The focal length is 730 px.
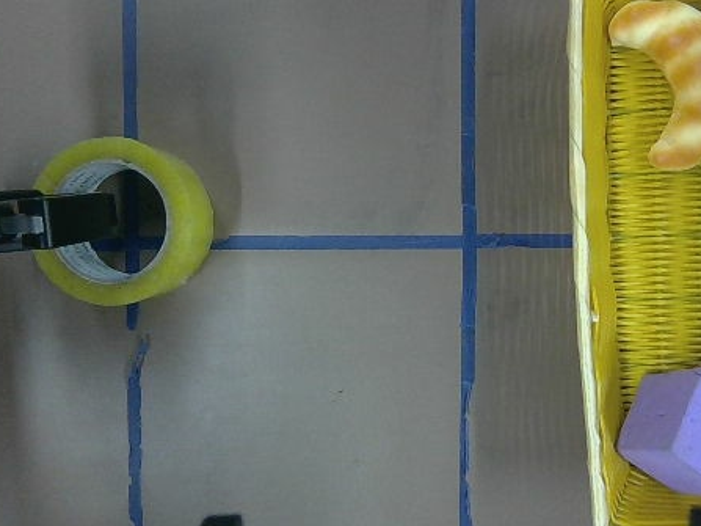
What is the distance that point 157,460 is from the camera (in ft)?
1.787

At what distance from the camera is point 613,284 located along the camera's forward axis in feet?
1.624

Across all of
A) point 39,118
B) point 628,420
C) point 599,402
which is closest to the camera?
point 599,402

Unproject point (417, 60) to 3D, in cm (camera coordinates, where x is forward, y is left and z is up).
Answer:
(51.2, -4.8, 14.3)

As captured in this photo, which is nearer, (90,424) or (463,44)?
(463,44)

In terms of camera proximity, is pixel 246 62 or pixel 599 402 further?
pixel 246 62

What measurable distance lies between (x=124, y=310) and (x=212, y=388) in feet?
0.280

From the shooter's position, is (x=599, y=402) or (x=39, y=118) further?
(x=39, y=118)

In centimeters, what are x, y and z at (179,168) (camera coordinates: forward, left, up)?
(50.0, 11.4, 6.3)

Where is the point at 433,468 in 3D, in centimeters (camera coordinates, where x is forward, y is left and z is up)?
(52.4, -6.0, -14.9)

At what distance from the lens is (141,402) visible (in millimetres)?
544

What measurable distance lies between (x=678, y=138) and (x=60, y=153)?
406 millimetres

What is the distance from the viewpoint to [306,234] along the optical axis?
526 mm

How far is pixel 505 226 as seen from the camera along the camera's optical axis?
0.511 meters

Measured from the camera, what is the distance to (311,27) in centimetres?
51.8

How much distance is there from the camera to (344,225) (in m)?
0.523

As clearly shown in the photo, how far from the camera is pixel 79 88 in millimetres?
538

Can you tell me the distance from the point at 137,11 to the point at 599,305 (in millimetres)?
379

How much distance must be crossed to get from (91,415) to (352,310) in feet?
0.677

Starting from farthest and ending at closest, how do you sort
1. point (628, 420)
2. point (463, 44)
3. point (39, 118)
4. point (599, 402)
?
point (39, 118)
point (463, 44)
point (628, 420)
point (599, 402)

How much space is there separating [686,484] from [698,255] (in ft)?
0.514

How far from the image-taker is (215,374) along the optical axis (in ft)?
1.763

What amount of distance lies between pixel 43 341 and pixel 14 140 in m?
0.147
